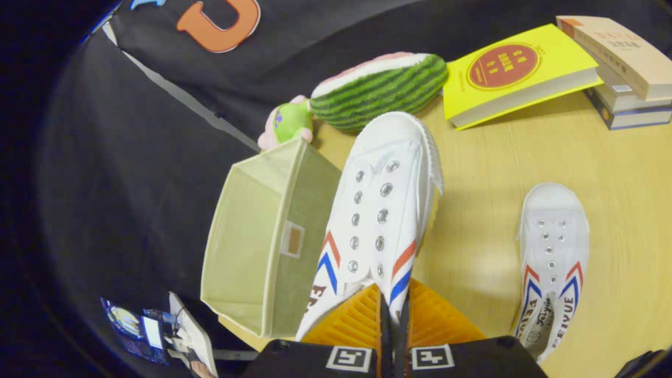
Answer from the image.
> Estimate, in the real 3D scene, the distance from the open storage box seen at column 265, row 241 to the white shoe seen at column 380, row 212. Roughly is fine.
Around 0.35 metres.
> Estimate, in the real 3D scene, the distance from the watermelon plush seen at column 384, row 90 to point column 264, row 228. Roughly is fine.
Around 0.36 metres.
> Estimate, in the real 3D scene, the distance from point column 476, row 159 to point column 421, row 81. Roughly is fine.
Around 0.18 metres.
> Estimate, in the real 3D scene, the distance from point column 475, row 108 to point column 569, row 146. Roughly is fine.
Around 0.17 metres.
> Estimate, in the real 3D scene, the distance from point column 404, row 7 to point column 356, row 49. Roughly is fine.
Around 0.20 metres.
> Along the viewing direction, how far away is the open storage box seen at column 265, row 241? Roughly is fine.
0.43 metres or so.
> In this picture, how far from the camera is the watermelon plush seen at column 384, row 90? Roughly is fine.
0.36 metres.
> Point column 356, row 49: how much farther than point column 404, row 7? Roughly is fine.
It's 0.16 metres farther away.
